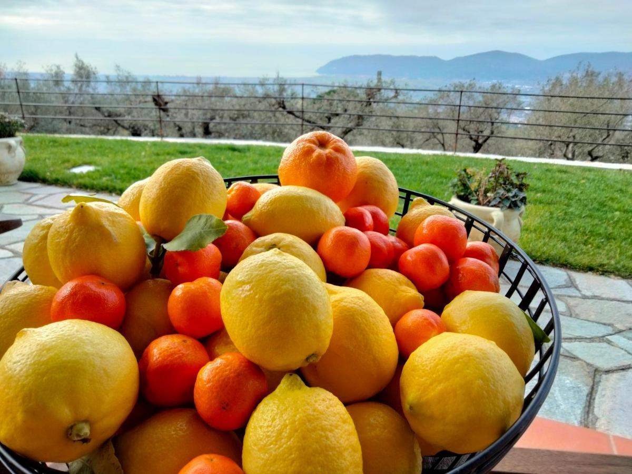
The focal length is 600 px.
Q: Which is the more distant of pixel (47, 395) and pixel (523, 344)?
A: Pixel (523, 344)
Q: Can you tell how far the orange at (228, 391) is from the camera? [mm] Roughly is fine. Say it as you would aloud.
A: Three hundred fifty-one millimetres
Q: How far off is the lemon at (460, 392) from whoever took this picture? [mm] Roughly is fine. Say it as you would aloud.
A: Three hundred forty-nine millimetres
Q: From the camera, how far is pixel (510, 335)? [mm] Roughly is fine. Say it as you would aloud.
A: Three hundred ninety-three millimetres
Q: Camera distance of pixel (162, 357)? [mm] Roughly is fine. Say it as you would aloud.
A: Three hundred sixty-seven millimetres
